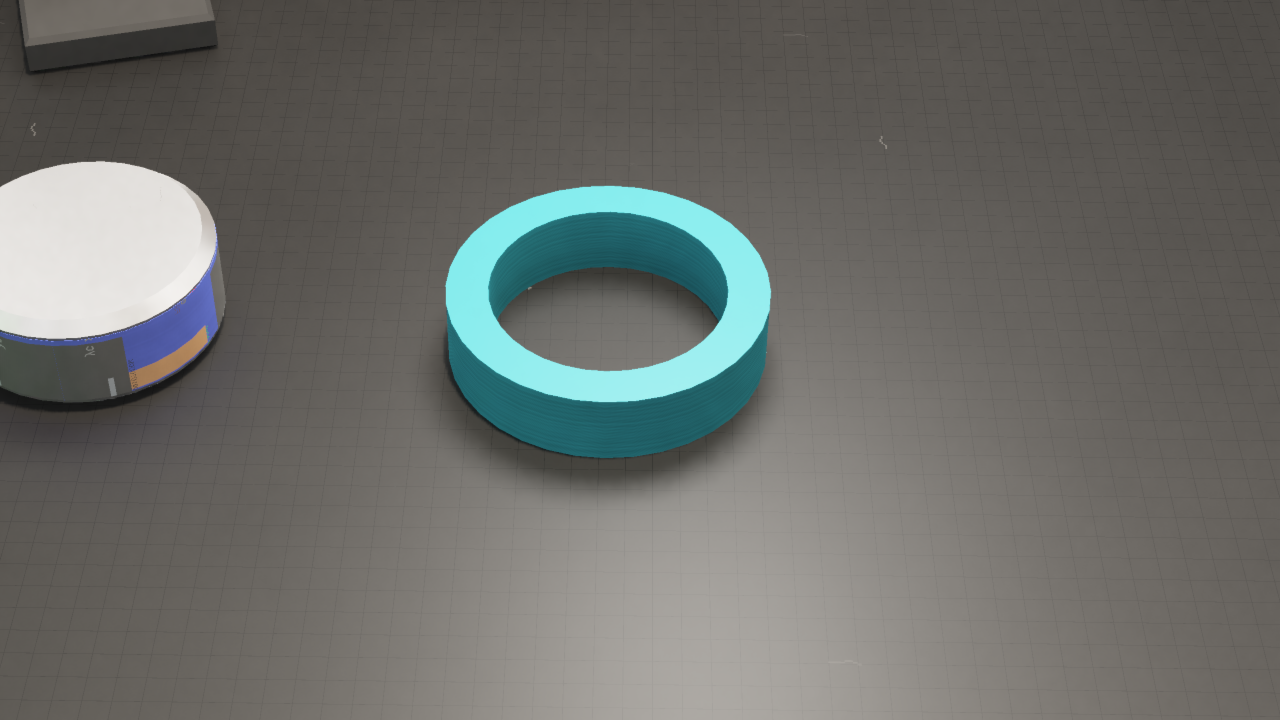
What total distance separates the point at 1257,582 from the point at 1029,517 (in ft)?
0.224

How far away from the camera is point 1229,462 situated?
0.700 metres

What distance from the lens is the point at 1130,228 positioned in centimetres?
78.1

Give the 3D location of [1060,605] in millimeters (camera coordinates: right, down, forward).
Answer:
(122, 71, 657)

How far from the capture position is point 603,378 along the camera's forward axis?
0.688m

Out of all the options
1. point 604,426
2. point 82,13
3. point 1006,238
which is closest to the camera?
point 604,426

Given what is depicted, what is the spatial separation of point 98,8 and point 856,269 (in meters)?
0.301

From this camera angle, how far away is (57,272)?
27.66 inches

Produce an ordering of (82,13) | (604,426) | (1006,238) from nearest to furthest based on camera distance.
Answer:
(604,426), (1006,238), (82,13)

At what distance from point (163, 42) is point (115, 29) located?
0.018 m

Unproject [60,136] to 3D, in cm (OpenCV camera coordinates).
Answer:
(-20.6, -8.0, 80.9)

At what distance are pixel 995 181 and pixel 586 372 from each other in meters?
0.190

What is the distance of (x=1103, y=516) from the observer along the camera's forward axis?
683 millimetres

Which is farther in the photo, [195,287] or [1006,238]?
[1006,238]

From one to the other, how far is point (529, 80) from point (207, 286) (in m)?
0.175

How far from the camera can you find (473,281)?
71.9 centimetres

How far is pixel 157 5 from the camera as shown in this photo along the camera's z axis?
843mm

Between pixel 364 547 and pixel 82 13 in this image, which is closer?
pixel 364 547

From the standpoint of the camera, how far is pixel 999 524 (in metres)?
0.680

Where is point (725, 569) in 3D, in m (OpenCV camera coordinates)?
(0.025, 0.061, 0.665)

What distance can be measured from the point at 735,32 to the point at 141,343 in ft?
0.910

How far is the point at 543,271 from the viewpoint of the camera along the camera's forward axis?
75.4cm

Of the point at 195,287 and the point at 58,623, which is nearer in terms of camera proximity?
the point at 58,623
